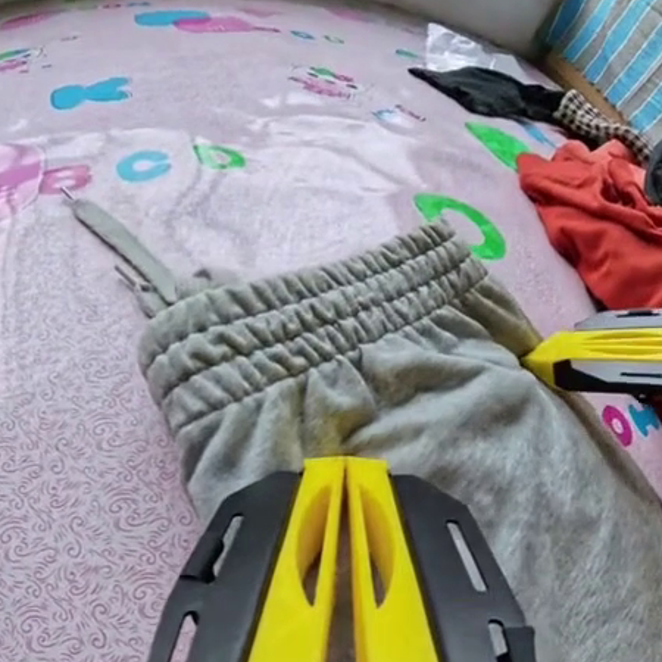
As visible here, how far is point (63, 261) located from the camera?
0.820 ft

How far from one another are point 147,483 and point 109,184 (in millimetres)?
253

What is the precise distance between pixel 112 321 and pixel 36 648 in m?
0.177

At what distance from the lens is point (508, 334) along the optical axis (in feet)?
0.734

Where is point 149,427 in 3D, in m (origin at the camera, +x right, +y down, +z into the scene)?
(-0.091, 0.044, 0.193)

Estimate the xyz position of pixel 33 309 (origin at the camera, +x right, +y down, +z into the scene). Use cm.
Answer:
(-17.9, -2.6, 22.1)

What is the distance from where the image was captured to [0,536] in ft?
0.450

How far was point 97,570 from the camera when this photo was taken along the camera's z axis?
142 millimetres

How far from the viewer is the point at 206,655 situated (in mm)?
54

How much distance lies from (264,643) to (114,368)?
7.39 inches

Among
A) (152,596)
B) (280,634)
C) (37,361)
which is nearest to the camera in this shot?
(280,634)

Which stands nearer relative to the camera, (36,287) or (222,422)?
(222,422)

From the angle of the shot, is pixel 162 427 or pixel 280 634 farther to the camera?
pixel 162 427

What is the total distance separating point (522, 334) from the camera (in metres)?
0.225

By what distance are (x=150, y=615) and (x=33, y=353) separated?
15.8 centimetres

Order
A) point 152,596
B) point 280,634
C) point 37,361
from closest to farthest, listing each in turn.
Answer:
1. point 280,634
2. point 152,596
3. point 37,361

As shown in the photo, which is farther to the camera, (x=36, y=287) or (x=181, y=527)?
(x=36, y=287)

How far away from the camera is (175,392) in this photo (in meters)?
0.160

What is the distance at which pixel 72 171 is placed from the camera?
315 millimetres

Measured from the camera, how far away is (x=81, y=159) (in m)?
0.328

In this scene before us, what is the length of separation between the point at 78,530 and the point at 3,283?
0.179m

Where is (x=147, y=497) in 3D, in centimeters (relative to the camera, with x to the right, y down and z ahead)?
(-8.6, 7.3, 17.0)

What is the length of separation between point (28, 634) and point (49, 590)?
2.3 cm
